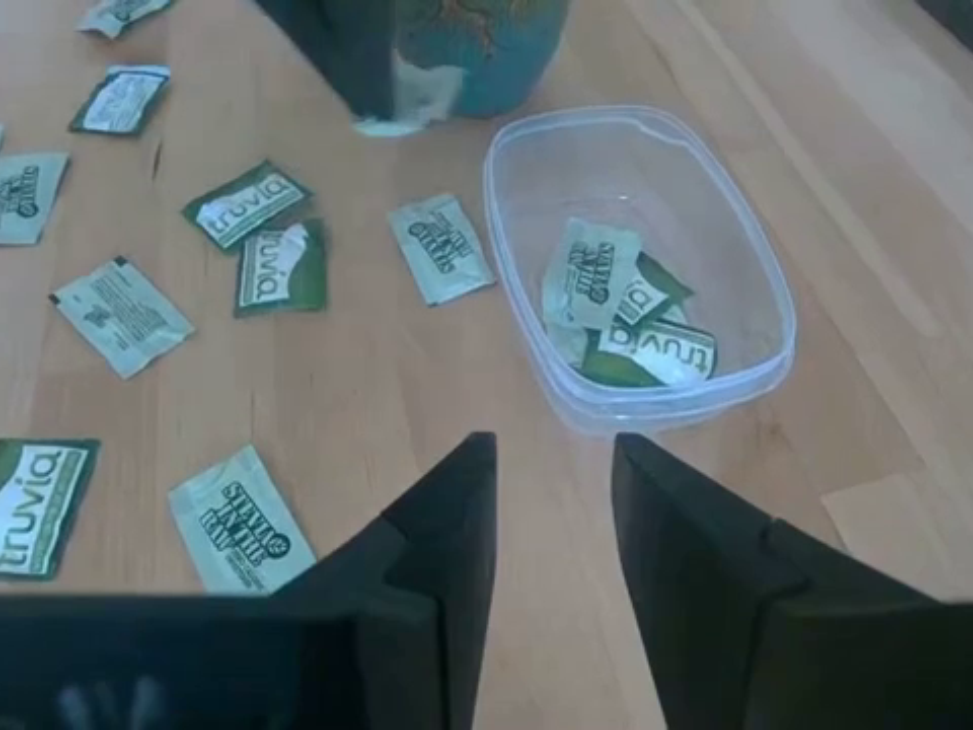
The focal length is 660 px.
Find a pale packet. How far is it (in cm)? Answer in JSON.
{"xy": [434, 230], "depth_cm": 30.6}
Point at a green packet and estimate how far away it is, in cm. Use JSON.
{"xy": [5, 544], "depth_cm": 22.3}
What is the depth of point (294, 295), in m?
0.285
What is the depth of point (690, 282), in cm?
28.7
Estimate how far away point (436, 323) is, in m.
0.280
